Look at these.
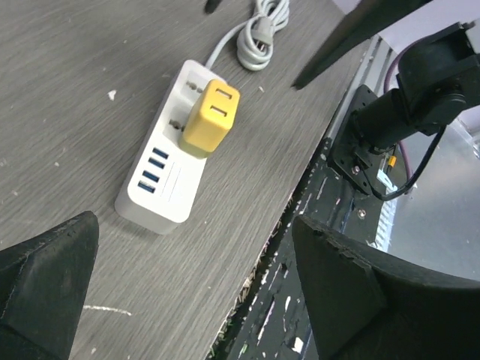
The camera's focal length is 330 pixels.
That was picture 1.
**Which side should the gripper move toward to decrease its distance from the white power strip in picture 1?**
Left.

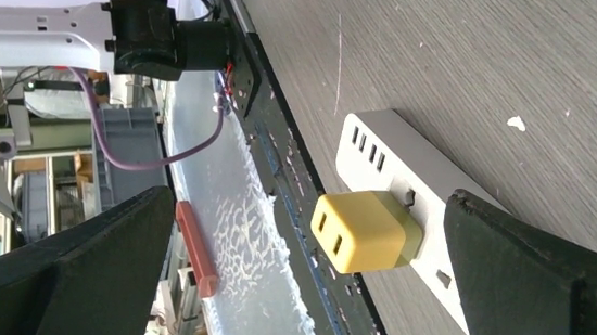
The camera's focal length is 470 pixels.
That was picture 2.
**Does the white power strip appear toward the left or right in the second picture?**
Right.

